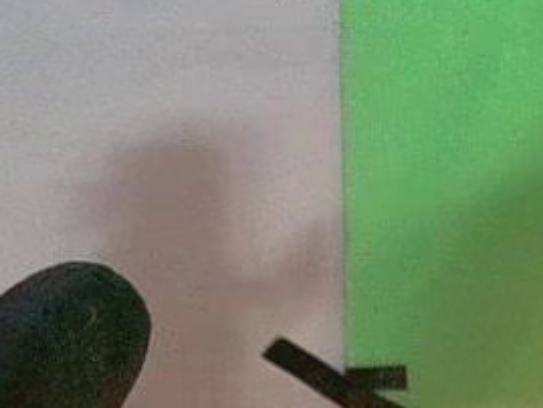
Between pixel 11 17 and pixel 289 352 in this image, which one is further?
pixel 289 352

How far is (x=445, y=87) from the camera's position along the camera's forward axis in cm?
33.3

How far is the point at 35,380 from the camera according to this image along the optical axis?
0.249ft

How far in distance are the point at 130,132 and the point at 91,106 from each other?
19mm

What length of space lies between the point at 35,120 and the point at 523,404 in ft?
0.900

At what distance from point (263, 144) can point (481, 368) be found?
0.161 metres

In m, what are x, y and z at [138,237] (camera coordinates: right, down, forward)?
(-0.059, 0.015, 0.372)

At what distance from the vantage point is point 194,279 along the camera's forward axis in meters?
0.382

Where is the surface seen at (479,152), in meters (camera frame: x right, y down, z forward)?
(0.088, -0.022, 0.347)

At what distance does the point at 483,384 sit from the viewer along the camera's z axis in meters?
0.409

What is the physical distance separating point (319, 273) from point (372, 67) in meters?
0.101

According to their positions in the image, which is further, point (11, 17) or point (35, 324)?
point (11, 17)

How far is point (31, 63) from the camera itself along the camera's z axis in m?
0.335

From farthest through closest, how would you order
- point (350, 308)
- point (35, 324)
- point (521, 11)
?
point (350, 308) > point (521, 11) > point (35, 324)

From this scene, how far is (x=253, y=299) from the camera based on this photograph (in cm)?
38.7

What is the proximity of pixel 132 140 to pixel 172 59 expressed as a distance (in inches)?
1.57

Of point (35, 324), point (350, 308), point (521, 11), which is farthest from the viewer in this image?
point (350, 308)

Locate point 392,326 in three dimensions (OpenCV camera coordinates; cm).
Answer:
(5.8, 5.9, 39.2)

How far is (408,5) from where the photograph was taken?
0.317m

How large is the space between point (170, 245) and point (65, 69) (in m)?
0.089

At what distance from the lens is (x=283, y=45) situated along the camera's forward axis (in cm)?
32.8

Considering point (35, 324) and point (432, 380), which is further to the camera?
point (432, 380)

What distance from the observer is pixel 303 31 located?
0.325 metres
